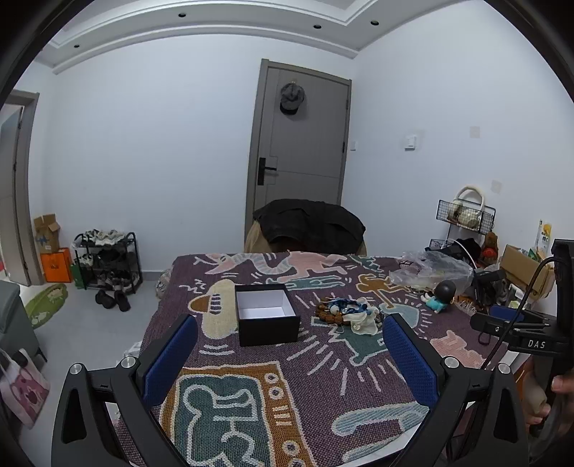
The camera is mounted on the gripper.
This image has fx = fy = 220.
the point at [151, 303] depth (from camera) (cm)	151.8
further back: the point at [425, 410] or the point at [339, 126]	point at [339, 126]
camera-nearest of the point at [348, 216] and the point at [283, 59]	point at [348, 216]
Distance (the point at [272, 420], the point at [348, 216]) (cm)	89.9
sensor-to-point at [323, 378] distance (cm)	29.8
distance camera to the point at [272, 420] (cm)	22.1
